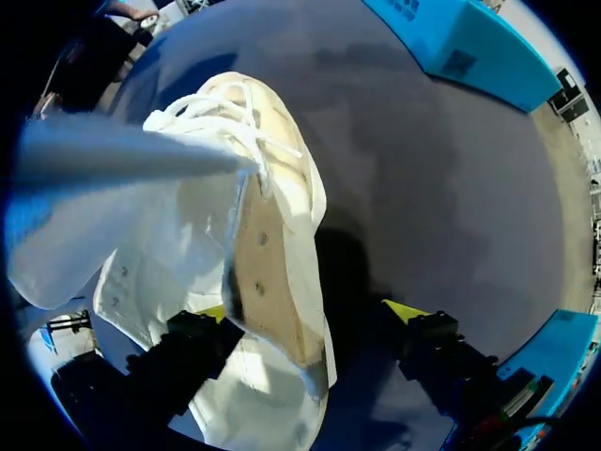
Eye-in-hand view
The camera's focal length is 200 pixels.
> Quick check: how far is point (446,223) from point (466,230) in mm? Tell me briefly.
Between point (446,223) and point (466,230), the distance is 27 millimeters.
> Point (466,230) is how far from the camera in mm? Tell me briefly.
From the lens, point (466,230) is about 150 millimeters away.
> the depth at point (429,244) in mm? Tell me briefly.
The camera depth at point (429,244) is 151 millimeters.
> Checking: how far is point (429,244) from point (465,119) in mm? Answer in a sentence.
Measured in 3D, the distance from point (429,244) to point (465,119) is 171 millimeters.
